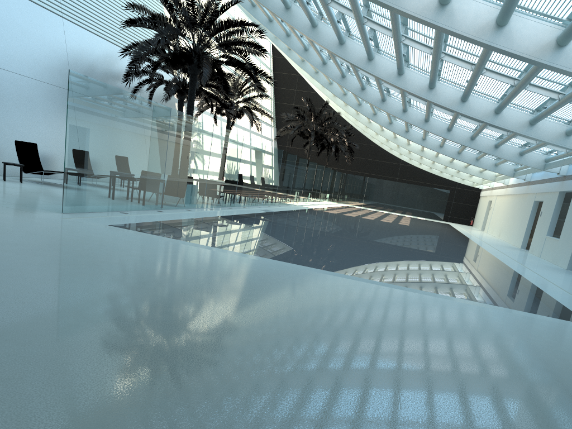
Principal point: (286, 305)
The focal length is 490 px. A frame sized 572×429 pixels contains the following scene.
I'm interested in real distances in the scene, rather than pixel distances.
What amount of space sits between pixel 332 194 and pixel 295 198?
12.6 meters

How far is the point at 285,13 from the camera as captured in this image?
14.1m

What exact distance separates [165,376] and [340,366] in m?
1.43

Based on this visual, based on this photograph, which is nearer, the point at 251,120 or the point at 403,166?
the point at 251,120

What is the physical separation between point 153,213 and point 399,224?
17967 mm

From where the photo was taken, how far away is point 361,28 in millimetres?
11286

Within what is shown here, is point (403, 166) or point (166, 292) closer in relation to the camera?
point (166, 292)

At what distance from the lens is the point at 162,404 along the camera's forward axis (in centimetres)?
287

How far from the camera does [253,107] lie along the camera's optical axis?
1069 inches

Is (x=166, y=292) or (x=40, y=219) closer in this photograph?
(x=166, y=292)

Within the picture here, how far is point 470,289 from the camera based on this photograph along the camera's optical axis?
9.19m

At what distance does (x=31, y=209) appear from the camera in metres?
9.43

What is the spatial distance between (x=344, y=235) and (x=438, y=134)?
23.9ft

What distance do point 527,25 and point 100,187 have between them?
27.9 ft

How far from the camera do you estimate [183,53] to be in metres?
14.9

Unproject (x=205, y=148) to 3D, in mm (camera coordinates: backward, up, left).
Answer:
(-15169, 4867, 2497)

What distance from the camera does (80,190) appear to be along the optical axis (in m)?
9.95

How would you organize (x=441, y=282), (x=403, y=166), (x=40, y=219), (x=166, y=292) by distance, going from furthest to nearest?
(x=403, y=166)
(x=441, y=282)
(x=40, y=219)
(x=166, y=292)

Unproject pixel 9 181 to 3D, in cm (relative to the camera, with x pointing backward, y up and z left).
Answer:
(-1411, 359, 800)

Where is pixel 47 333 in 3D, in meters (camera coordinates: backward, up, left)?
(-3.62, -0.21, 1.77)

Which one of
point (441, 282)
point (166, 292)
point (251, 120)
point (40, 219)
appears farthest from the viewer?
point (251, 120)

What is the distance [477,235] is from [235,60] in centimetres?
1836

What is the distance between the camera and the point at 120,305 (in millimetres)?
4543
